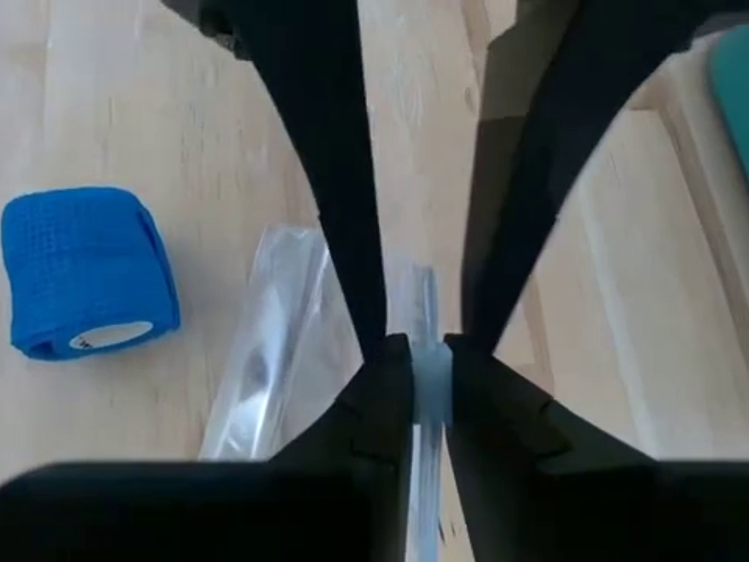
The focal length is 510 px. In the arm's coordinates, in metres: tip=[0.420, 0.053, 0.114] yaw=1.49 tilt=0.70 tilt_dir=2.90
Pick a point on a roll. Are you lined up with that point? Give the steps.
Roll: pixel (83, 248)
Where the gripper would land if it went straight down: (364, 411)
Error right in the image ≈ -0.104 m
Error up in the image ≈ 0.049 m
Image right, in the arm's axes = (cos(yaw), sin(yaw)) = (cos(1.49), sin(1.49)) = (0.081, 0.997)
Image up, in the arm's axes = (-sin(yaw), cos(yaw)) = (-0.997, 0.081)
Move = error right × image right + error up × image up = -0.104 × (0.081, 0.997) + 0.049 × (-0.997, 0.081) = (-0.057, -0.100) m
Target = tip + move = (0.420, 0.053) + (-0.057, -0.100) = (0.363, -0.047) m
Distance to move = √((-0.057)² + (-0.100)²) = 0.115 m
Lined up (within 0.02 m)? 0.115 ≥ 0.02, so no
